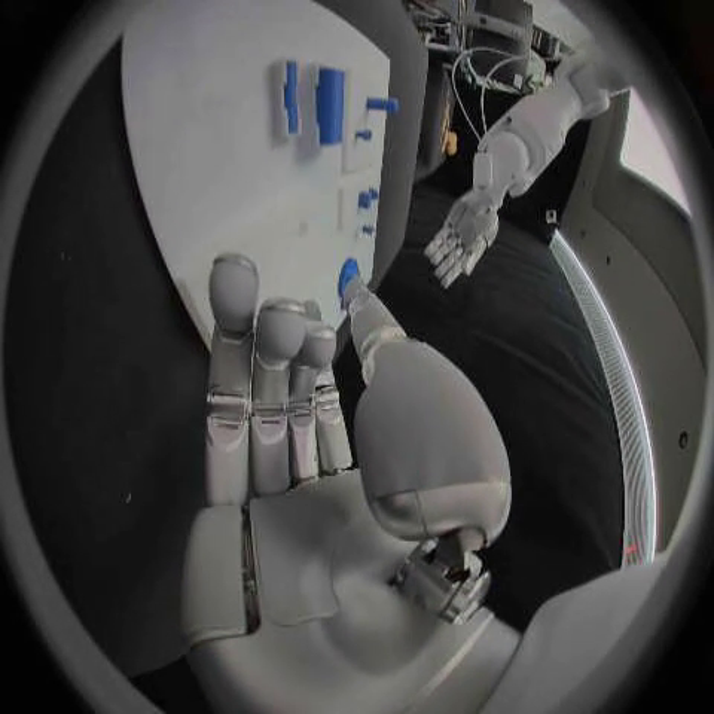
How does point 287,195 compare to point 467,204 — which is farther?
point 467,204

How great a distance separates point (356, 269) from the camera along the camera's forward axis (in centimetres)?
33.5

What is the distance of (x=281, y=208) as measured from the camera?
0.505 feet

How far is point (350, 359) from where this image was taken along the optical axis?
831 mm

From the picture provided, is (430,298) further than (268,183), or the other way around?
(430,298)

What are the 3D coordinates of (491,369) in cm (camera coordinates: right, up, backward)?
(66.1, -5.0, -80.6)

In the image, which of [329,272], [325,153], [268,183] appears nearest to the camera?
[268,183]

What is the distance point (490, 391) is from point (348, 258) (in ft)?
2.601

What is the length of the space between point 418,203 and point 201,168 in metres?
2.326

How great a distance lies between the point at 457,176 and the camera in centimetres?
206.9

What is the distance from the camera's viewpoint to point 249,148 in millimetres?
101

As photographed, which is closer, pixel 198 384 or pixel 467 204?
pixel 198 384

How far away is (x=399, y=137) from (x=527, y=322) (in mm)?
1232

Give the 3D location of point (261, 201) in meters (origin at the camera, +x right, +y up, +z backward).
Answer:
(-0.072, 0.099, -0.132)

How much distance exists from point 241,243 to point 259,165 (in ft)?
0.166

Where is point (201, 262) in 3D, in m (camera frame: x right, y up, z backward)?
(-0.101, 0.051, -0.107)

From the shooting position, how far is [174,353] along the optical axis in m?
0.109

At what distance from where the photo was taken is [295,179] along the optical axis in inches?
6.01

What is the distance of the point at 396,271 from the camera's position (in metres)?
1.160

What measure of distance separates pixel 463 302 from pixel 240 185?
1188 millimetres

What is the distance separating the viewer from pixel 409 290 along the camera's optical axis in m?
1.066

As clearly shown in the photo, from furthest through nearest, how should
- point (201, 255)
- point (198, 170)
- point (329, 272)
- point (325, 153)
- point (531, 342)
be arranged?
point (531, 342)
point (329, 272)
point (325, 153)
point (201, 255)
point (198, 170)

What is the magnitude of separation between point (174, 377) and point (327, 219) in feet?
0.688
